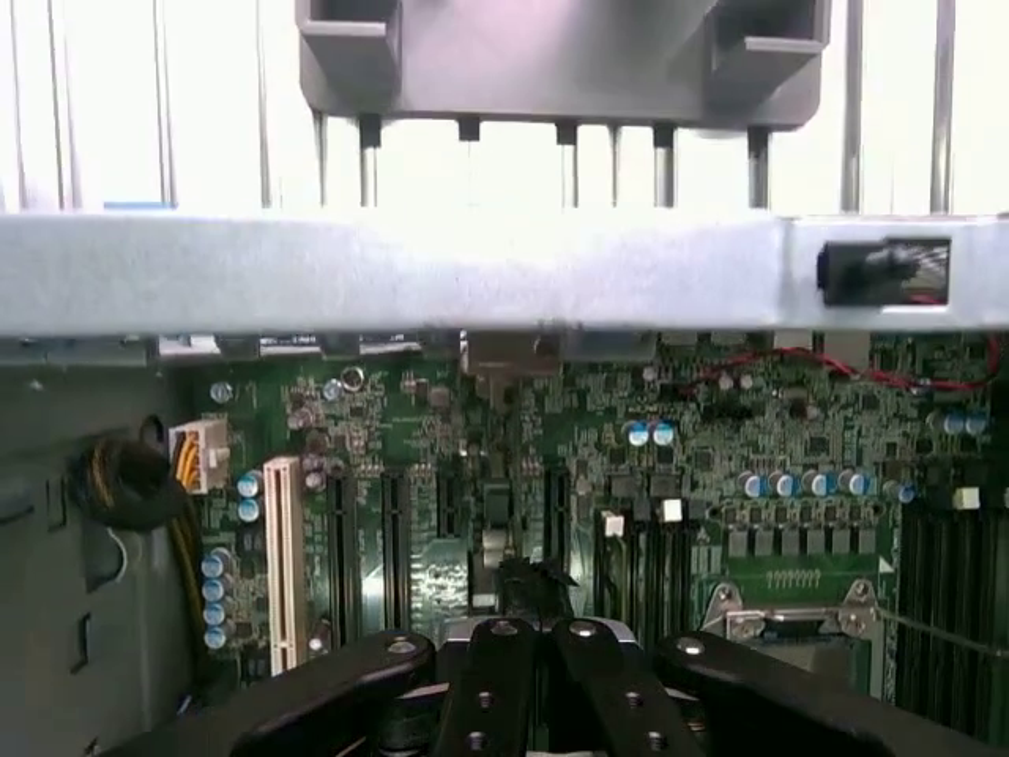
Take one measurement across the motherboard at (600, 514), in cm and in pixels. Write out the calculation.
Actual span ≈ 27.6 cm
Endpoints: (200, 512), (904, 517)
Apparent span = √((904 − 200)² + (517 − 512)²) = 704 px
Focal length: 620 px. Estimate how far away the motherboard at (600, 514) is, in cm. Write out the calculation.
Distance = focal length × actual span ÷ apparent span = 620 × 27.6 ÷ 704 = 24.3 cm
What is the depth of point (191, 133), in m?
0.243
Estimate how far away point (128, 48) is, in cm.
23.9
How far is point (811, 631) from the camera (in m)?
0.246
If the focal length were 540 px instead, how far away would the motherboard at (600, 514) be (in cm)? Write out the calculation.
Distance = focal length × actual span ÷ apparent span = 540 × 27.6 ÷ 704 = 21.2 cm
